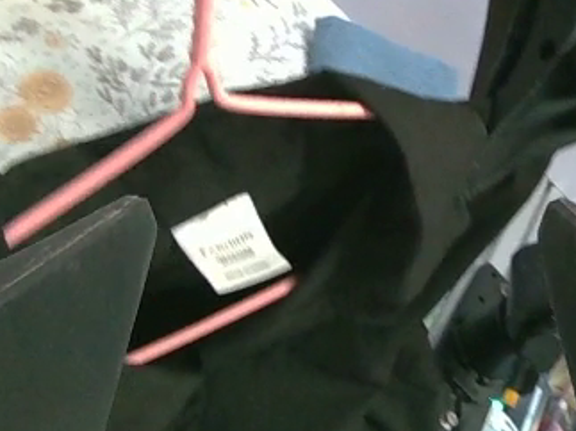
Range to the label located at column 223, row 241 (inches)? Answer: 9.9 inches
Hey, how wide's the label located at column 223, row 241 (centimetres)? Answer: 2.7 centimetres
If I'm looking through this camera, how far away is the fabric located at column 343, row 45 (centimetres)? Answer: 74.6 centimetres
